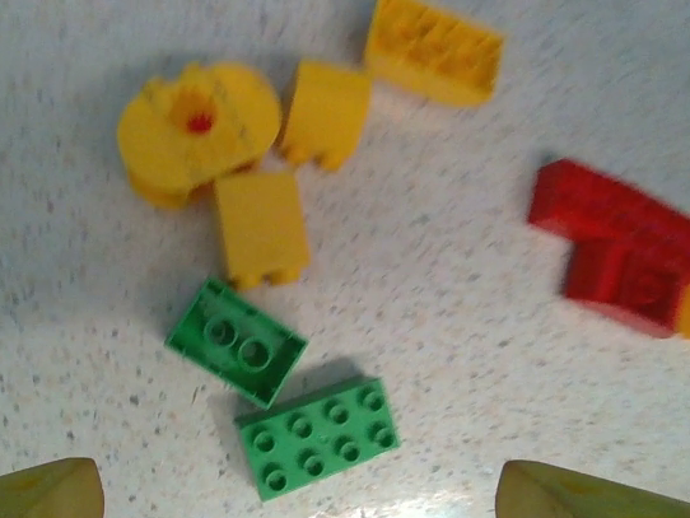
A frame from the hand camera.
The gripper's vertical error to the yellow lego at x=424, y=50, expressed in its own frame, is 2.9 in up.
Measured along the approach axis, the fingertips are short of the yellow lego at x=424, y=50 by 7.2 in.
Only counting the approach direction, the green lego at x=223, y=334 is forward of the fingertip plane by 4.1 in.
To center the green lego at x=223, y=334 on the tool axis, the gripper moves 1.2 in to the left and 1.1 in down.
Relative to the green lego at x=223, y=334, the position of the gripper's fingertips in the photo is lower.
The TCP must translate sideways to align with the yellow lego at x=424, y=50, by 2.2 in to the right.
